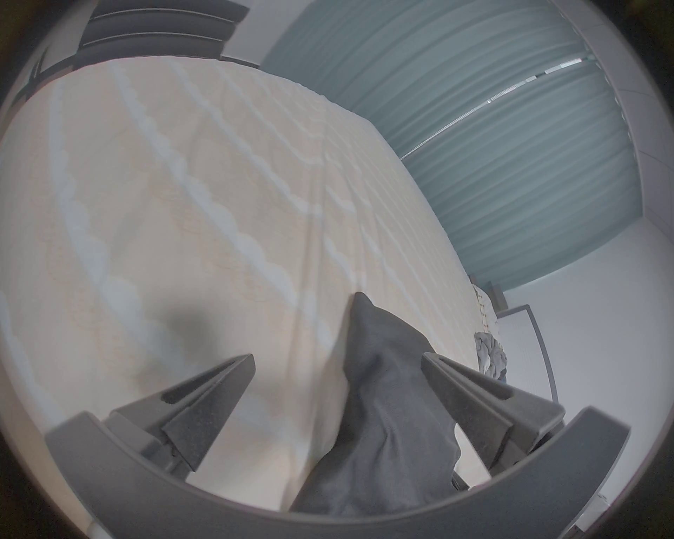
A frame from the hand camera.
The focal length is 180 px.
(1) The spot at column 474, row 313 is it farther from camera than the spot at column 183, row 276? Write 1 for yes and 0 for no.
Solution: 1
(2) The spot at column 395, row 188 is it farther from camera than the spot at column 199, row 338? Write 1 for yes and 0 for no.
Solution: 1
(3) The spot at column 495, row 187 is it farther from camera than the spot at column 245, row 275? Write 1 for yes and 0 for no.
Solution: 1
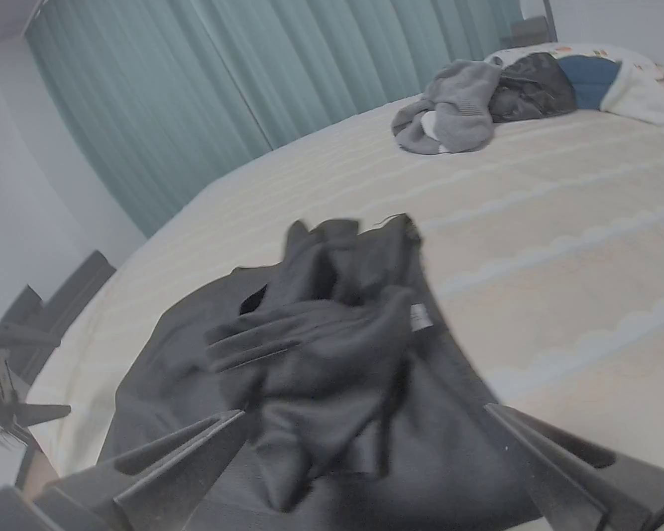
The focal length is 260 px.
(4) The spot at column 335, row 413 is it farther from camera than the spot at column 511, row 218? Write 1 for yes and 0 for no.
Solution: 0
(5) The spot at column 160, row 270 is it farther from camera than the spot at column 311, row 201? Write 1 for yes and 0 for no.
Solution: 1
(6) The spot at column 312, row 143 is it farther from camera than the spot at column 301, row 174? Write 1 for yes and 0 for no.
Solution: 1
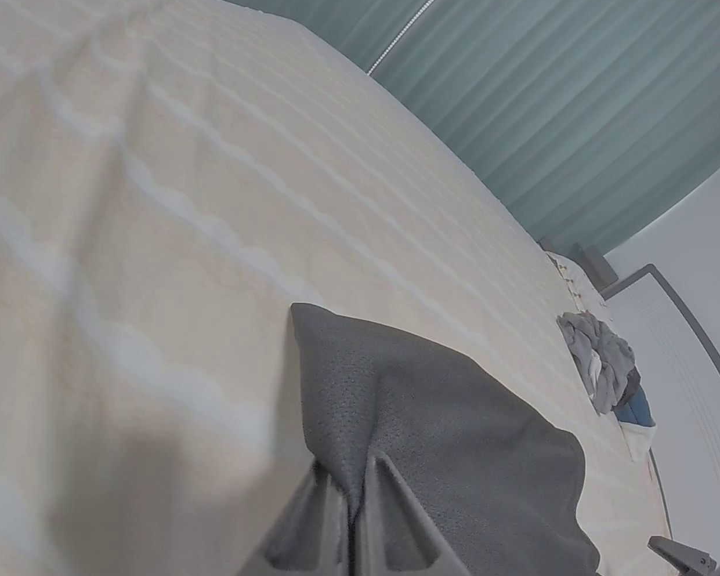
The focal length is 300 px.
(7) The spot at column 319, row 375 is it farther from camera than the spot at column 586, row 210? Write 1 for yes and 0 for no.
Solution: 0
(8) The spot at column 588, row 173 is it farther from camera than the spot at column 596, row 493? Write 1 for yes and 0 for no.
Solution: 1
